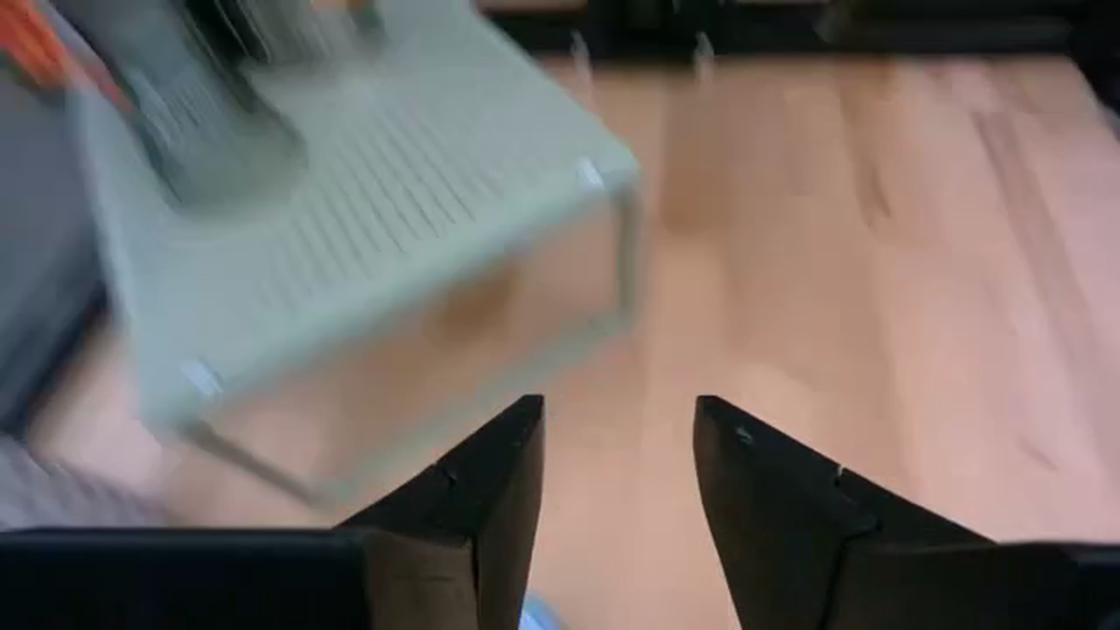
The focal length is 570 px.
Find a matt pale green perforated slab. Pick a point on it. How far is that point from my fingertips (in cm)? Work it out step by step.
Where the fingertips would meet: at (617, 420), depth: about 11.0 cm
Matt pale green perforated slab: at (461, 158), depth: about 25.9 cm
Forward = object depth - fingertip depth = 25.9 - 11.0 = 14.9 cm
Right of the fingertips: about -5.8 cm
Down from the fingertips: about -9.4 cm
Straight-line distance = sqrt(forward^2 + right^2 + down^2) = sqrt(14.9^2 + (-5.8)^2 + (-9.4)^2) = 18.5 cm
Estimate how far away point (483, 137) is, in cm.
26.5
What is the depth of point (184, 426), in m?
0.21
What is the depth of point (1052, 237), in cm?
36.4
